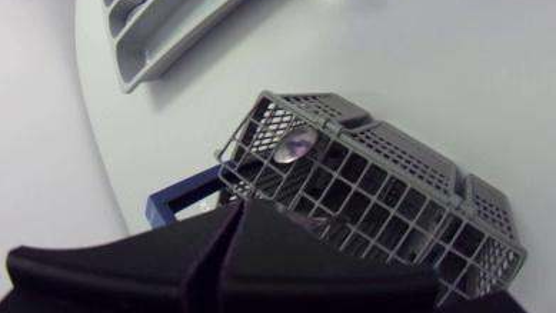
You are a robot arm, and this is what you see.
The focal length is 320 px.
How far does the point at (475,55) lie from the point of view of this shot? 24.2 centimeters
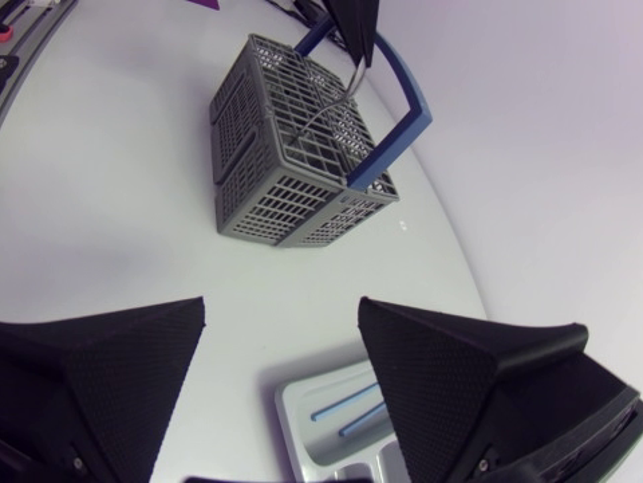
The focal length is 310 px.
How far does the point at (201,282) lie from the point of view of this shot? 25.5 centimeters
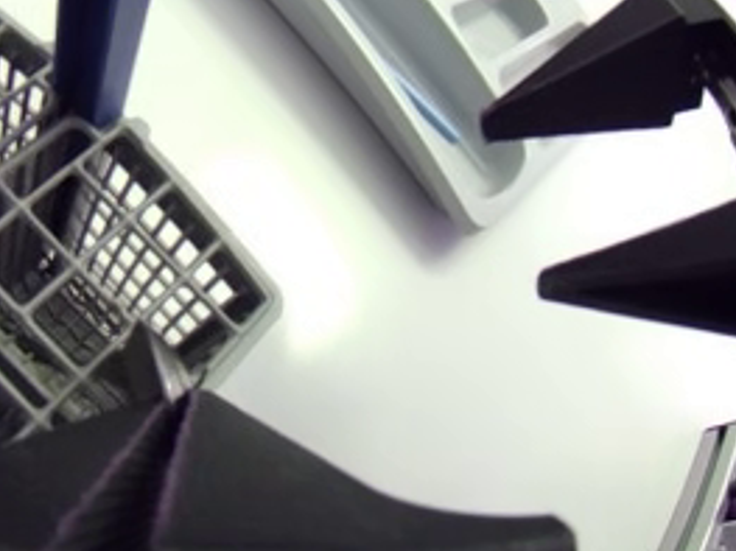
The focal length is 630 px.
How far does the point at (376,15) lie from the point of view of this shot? 39.6 centimeters
